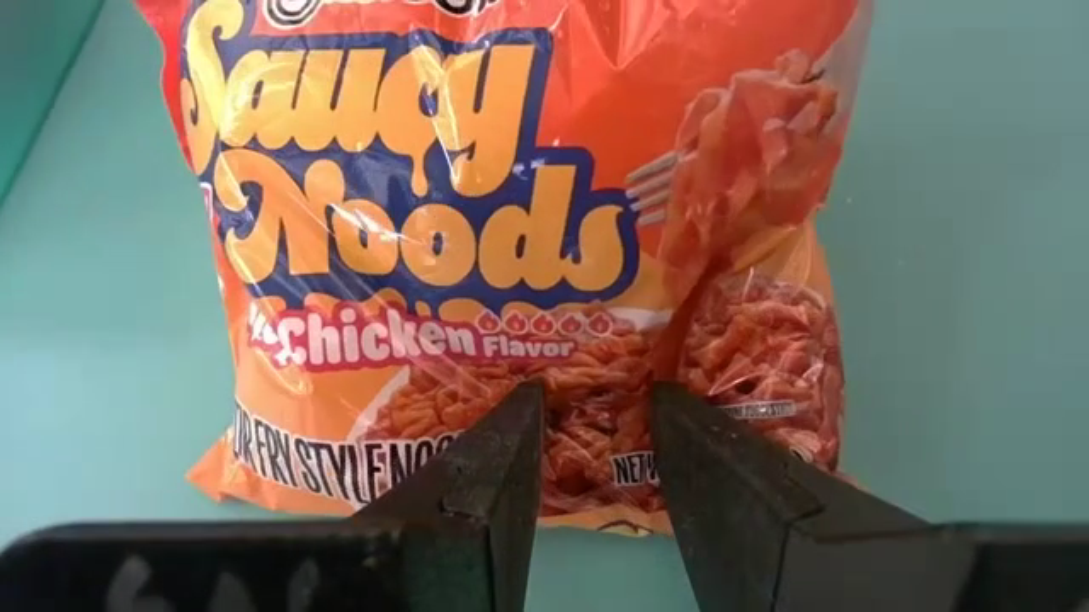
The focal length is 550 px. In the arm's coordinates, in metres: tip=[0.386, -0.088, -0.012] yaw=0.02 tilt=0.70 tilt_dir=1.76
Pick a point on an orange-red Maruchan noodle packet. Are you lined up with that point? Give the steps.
Orange-red Maruchan noodle packet: pixel (516, 177)
Going straight down, the gripper lands at: (600, 407)
Offset right in the picture ≈ -0.010 m
Offset up in the picture ≈ 0.032 m
Picture right, in the arm's axes = (cos(yaw), sin(yaw)) = (cos(0.02), sin(0.02)) = (1.000, 0.020)
Picture up, in the arm's axes = (-sin(yaw), cos(yaw)) = (-0.020, 1.000)
Move = offset right × picture right + offset up × picture up = -0.010 × (1.000, 0.020) + 0.032 × (-0.020, 1.000) = (-0.011, 0.032) m
Target = tip + move = (0.386, -0.088) + (-0.011, 0.032) = (0.375, -0.056) m
Length of the move = √((-0.011)² + 0.032²) = 0.034 m
Lined up (within 0.02 m)? 0.034 ≥ 0.02, so no
